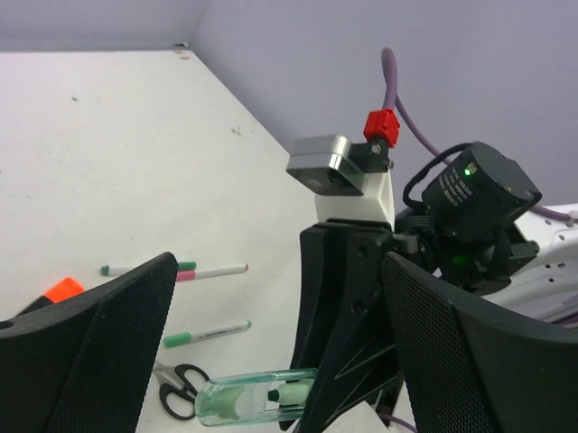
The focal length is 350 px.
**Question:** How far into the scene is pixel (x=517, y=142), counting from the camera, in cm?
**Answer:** 64.3 centimetres.

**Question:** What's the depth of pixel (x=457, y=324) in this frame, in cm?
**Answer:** 8.4 centimetres.

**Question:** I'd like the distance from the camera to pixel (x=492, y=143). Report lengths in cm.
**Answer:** 66.4 centimetres.

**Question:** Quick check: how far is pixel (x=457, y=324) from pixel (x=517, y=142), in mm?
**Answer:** 693 millimetres.

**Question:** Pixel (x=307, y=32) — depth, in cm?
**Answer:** 75.0 centimetres.

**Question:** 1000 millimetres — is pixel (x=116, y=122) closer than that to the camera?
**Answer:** Yes.

